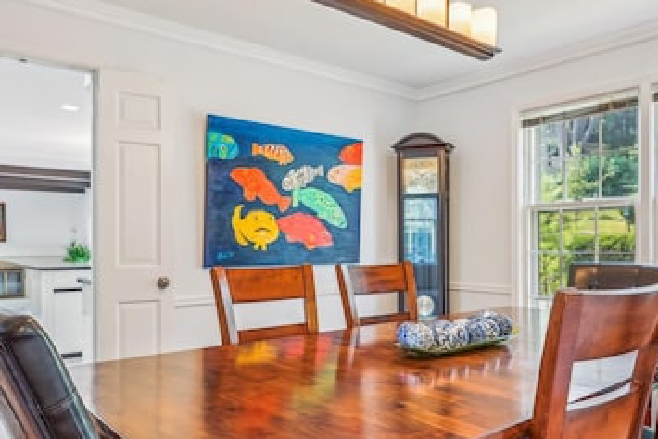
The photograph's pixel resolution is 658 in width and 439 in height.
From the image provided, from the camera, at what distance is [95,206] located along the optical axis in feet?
10.0

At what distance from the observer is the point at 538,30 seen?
3341 mm

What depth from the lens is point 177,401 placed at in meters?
1.26

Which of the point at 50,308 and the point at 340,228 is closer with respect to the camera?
the point at 340,228

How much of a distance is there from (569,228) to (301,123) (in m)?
2.05

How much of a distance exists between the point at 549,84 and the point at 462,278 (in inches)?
62.1

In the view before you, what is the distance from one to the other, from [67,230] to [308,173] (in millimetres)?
7751

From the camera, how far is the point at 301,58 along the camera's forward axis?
13.0 feet

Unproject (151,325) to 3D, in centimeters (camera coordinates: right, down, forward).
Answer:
(-103, 62, 317)

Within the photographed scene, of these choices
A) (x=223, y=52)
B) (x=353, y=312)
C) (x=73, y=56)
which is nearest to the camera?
(x=353, y=312)

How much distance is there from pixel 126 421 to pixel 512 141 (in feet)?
11.4

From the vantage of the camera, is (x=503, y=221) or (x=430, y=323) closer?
(x=430, y=323)

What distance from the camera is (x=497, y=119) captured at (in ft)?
13.3

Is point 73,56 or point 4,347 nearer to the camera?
point 4,347

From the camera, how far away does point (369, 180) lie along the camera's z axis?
442 centimetres

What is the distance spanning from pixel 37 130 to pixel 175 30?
3.93 m

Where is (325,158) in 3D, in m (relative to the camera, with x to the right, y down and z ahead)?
(-0.02, -0.45, 4.06)

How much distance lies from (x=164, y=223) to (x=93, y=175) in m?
0.46

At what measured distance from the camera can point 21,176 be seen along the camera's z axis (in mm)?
8705

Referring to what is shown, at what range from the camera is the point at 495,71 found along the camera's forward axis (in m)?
4.04

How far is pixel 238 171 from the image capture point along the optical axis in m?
3.62

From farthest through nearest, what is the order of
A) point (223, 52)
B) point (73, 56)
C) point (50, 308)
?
point (50, 308) > point (223, 52) > point (73, 56)

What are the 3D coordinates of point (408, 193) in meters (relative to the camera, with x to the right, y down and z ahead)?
(0.66, -0.21, 4.39)
